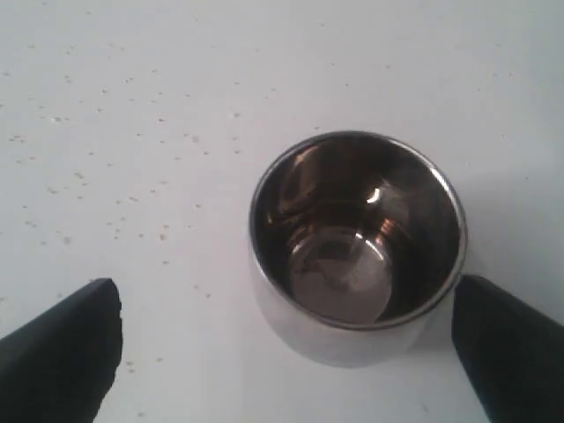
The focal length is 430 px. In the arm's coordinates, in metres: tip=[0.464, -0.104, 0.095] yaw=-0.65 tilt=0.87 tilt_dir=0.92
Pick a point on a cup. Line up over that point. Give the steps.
Cup: at (357, 224)
Spot straight below the gripper: (283, 359)
Gap right in the image ≈ 0.036 m
Gap up in the image ≈ 0.057 m
Image right, in the arm's axes = (cos(yaw), sin(yaw)) = (cos(-0.65), sin(-0.65)) = (0.796, -0.605)
Image up, in the arm's axes = (-sin(yaw), cos(yaw)) = (0.605, 0.796)
Move = gap right × image right + gap up × image up = 0.036 × (0.796, -0.605) + 0.057 × (0.605, 0.796) = (0.063, 0.024) m
Goal = tip + move = (0.464, -0.104) + (0.063, 0.024) = (0.527, -0.080) m
Distance to move = √(0.063² + 0.024²) = 0.067 m
Lined up already (within 0.02 m)? 0.067 ≥ 0.02, so no
